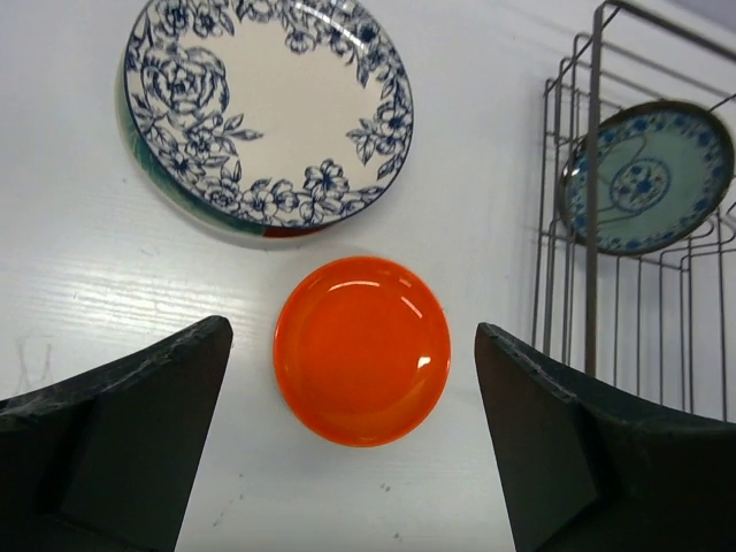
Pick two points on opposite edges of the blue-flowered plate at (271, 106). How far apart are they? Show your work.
Real span ≈ 21.1 cm
Edge pixels: (131, 115), (412, 115)
Apparent span = 412 − 131 = 281 px
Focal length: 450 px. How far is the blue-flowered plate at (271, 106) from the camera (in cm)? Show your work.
Depth = focal length × real span / apparent span = 450 × 21.1 / 281 = 33.8 cm
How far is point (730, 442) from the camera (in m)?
0.044
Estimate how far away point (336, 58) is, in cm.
37.2
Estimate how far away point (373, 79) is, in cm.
37.8
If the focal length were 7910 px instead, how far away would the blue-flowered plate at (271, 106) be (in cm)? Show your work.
Depth = focal length × real span / apparent span = 7910 × 21.1 / 281 = 594.0 cm
